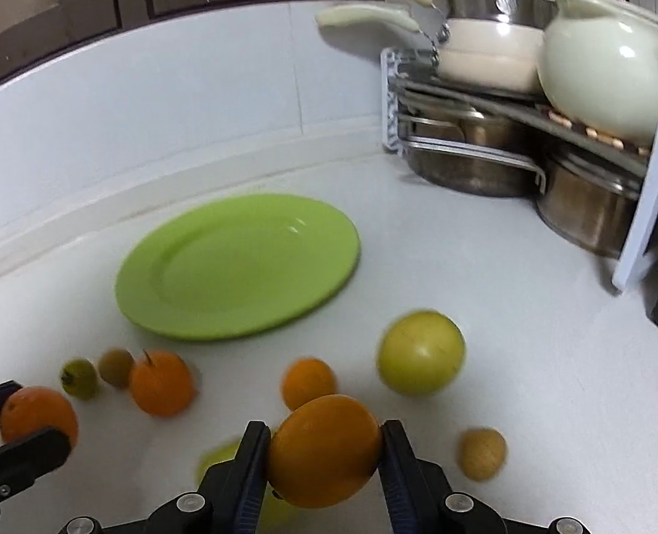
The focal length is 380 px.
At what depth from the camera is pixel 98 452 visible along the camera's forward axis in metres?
0.187

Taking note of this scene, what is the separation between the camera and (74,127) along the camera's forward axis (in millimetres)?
384

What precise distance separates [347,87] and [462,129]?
200mm

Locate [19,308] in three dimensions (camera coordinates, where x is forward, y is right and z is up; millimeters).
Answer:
(327, -352, -30)

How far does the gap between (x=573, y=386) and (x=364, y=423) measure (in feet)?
0.622

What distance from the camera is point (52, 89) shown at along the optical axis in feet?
1.124

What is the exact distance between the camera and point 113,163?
1.418 ft

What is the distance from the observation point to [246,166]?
1.655 ft

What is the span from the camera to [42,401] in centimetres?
12.1

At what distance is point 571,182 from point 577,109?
89 mm

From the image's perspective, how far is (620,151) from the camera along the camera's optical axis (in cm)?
24.0

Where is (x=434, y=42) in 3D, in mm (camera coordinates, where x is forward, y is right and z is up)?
(422, 135, 298)

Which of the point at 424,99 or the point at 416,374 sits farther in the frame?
the point at 424,99

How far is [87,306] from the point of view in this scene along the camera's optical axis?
313mm

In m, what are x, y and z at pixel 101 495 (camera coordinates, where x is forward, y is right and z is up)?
(0.163, -0.135, -0.128)

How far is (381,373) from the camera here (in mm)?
211

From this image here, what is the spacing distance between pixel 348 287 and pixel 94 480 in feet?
0.771

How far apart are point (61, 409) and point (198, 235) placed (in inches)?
10.66

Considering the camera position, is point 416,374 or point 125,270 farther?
point 125,270

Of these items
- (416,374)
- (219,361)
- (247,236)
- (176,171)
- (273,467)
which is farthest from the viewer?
(176,171)

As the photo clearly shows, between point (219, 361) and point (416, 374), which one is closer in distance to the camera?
point (416, 374)

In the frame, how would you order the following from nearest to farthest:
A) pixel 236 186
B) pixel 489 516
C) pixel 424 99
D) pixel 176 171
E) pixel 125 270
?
pixel 489 516, pixel 125 270, pixel 424 99, pixel 176 171, pixel 236 186

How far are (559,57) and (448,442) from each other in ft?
1.071
